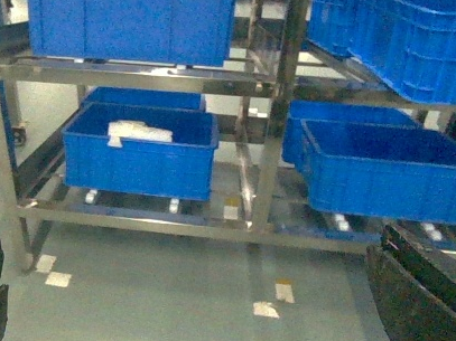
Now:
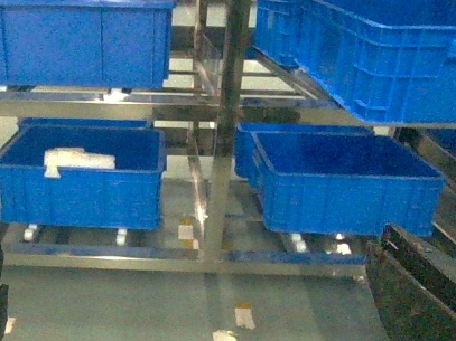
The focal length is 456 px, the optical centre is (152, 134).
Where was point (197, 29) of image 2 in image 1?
[252, 21]
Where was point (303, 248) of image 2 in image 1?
[345, 228]
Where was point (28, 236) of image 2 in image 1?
[89, 199]
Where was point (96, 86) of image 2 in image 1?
[164, 62]
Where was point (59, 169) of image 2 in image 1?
[122, 139]
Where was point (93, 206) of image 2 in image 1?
[150, 175]
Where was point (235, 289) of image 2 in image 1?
[277, 264]
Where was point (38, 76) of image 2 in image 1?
[112, 51]
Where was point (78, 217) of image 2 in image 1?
[136, 185]
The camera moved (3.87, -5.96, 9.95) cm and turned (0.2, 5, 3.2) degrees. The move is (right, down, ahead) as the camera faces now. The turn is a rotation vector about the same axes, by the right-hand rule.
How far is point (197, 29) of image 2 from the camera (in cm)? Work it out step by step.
Match in image 1: (252, 21)
Lens distortion: small
With the camera's turn undone = (252, 21) rotated by (-0.2, -5, -3.2) degrees = (205, 20)
Shift in y = 20 − 29 = -9 px, too small to triangulate
Estimated depth ≈ 151.2 cm
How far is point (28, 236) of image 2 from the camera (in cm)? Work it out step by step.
Match in image 1: (89, 199)
Lens distortion: small
With the camera's turn undone = (89, 199) rotated by (-0.2, -5, -3.2) degrees = (52, 206)
Shift in y = 206 − 236 = -30 px
Pixels from centre = 206 − 134 = 72 px
Depth = (focal length × move down − pixels from centre × move ahead) / shift = (456 × (-5.96) − 72 × 9.95) / (-30) = (-2717.76 − 716.4) / (-30) = -3434.16 / (-30) = 114.5 cm
